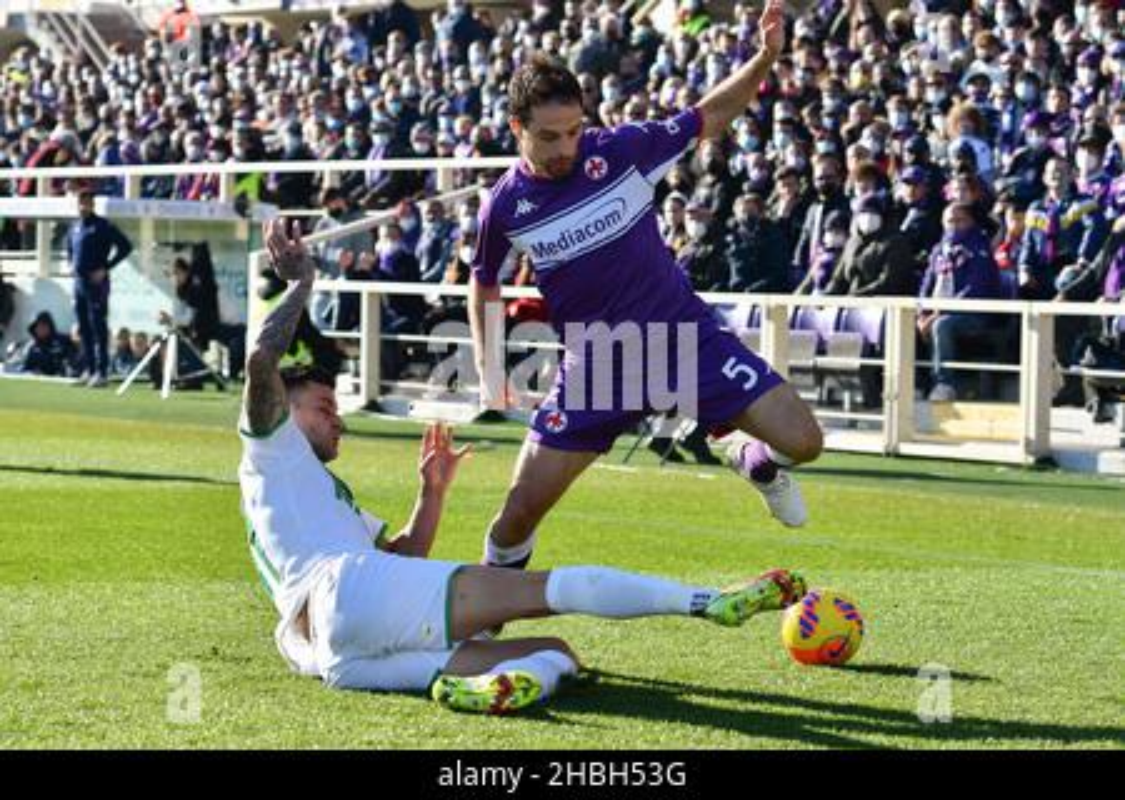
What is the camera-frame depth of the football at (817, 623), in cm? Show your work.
Opposite edges: (781, 627), (864, 627)
True span across the line of sight ≈ 31.7 cm
Span in the image = 864 - 781 = 83 px
Focal length ≈ 2400 px
Depth = focal length * true span / span in the image = 2400 * 31.7 / 83 = 916.6 cm
